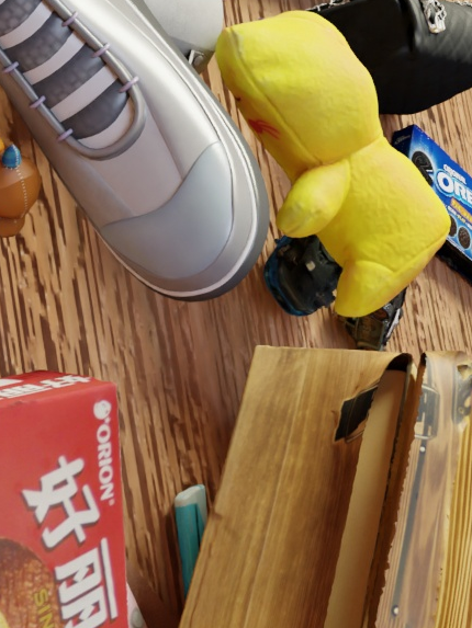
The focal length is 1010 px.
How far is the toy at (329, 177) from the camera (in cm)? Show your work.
Edges: (244, 23), (396, 297)
Physical size: about 19.7 cm
Size in the image = sqrt((396 - 244)^2 + (297 - 23)^2) = 313 px
Distance = focal length * physical size / size in the image = 1010 * 19.7 / 313 = 63.6 cm
